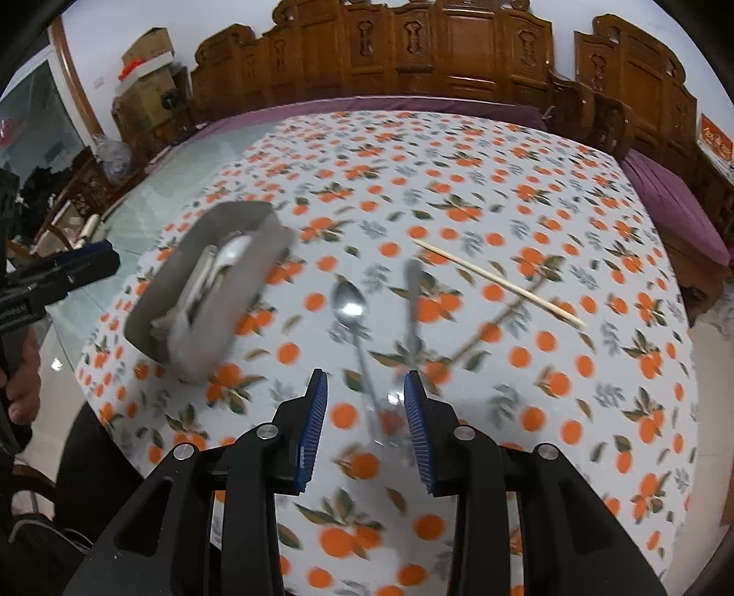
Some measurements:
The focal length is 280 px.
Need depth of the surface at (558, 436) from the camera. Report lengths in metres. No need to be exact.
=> ~0.17 metres
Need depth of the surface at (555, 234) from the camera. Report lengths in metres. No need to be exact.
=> ~0.28 metres
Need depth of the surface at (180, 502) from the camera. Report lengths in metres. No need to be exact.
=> ~0.04 metres
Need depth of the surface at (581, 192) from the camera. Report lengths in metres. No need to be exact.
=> ~0.32 metres
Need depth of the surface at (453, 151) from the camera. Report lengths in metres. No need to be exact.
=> ~0.40 metres
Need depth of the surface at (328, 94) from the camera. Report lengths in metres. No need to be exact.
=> ~1.08 metres
